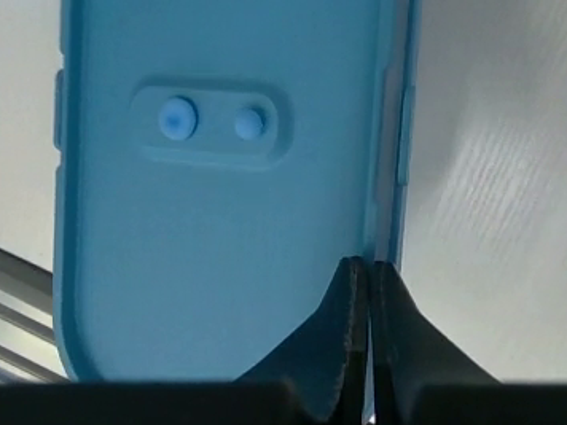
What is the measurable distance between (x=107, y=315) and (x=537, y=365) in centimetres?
16.1

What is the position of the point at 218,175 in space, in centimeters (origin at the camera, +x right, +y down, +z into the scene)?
(-1.6, -1.0, 16.7)

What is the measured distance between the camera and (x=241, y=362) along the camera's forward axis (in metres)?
0.17

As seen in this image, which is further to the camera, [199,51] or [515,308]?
[515,308]

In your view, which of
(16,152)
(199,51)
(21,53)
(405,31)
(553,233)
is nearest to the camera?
(405,31)

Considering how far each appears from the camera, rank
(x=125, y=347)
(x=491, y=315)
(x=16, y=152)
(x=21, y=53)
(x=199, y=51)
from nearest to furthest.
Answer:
(x=199, y=51) < (x=125, y=347) < (x=491, y=315) < (x=21, y=53) < (x=16, y=152)

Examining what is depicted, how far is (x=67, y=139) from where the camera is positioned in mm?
182

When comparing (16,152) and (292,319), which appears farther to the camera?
(16,152)

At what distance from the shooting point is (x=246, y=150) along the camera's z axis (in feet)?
0.53

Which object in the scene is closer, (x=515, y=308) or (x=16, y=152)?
(x=515, y=308)

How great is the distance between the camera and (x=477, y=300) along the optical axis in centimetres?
23.5

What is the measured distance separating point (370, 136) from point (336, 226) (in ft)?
0.08

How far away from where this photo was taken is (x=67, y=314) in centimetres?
19.2

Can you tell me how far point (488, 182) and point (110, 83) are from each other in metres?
0.13

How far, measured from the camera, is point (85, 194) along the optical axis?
7.35 inches

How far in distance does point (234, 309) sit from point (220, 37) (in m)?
0.07

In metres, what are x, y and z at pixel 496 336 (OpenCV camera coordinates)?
(0.084, 0.049, 0.239)

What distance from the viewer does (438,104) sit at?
20.9cm

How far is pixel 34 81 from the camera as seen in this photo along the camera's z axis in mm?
275

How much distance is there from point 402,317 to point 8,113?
237 millimetres

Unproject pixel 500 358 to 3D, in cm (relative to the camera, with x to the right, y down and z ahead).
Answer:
(8.7, 5.9, 24.2)

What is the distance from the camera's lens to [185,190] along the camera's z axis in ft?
0.56
